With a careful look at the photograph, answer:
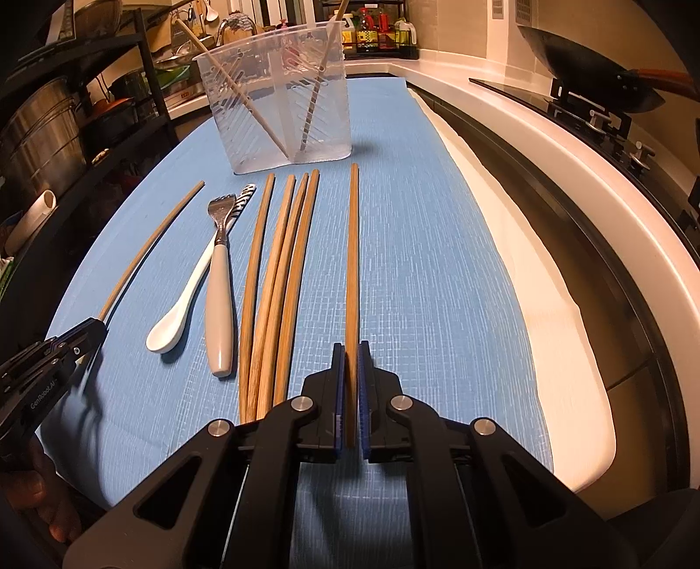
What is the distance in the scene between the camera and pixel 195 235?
0.684 ft

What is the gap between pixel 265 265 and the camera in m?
0.17

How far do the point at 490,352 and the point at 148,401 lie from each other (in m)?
0.20

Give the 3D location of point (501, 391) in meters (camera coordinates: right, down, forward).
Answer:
(0.073, 0.051, 0.108)

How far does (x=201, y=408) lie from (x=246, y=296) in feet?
0.23

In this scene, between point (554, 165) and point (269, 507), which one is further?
point (554, 165)

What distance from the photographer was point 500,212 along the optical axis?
19.4 centimetres

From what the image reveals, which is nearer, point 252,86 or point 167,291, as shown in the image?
point 167,291

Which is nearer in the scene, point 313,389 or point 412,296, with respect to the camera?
point 313,389

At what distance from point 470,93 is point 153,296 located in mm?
466

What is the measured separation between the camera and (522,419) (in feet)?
0.32

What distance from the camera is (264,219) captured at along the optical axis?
0.671ft

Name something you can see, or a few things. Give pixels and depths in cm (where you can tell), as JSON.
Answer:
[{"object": "clear holder", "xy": [275, 101]}, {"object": "white spoon", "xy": [174, 324], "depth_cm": 13.7}, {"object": "blue mat", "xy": [437, 262], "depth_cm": 16.3}, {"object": "white-handled fork", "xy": [218, 280], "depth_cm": 15.5}]

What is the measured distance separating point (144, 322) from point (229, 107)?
22.3cm

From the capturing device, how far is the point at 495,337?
12.7cm

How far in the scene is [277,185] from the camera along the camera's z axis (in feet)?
0.80

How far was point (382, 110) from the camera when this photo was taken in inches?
14.81

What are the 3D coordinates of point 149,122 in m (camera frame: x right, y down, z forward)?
(-0.687, -0.562, 0.595)
